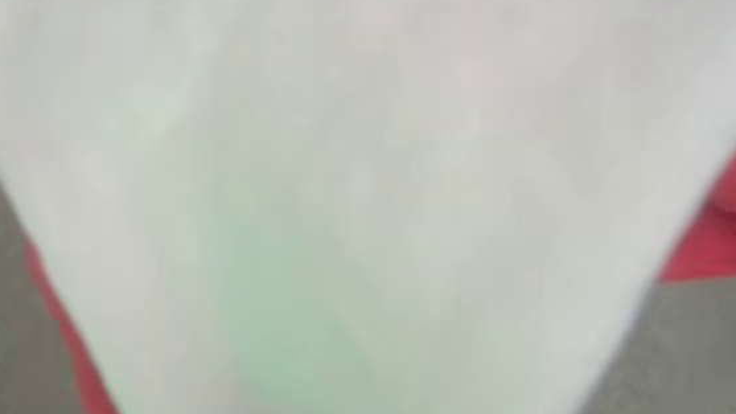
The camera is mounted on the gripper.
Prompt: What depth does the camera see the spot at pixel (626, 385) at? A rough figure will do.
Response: ~34 centimetres

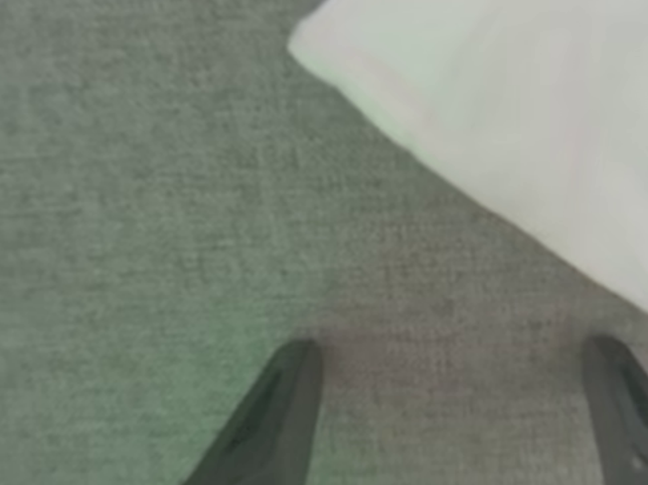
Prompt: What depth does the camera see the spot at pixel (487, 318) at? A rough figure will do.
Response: ~11 centimetres

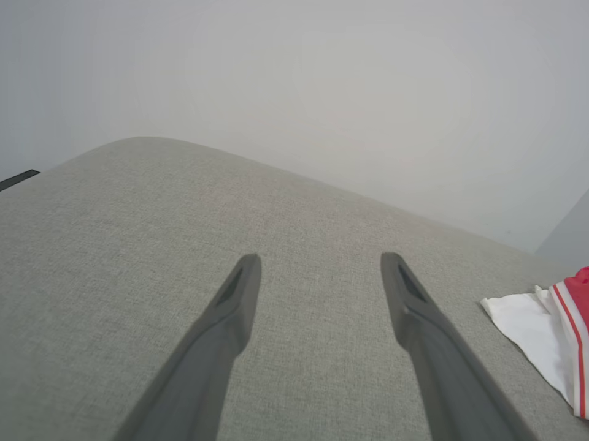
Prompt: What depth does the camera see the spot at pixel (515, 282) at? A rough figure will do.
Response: ~36 centimetres

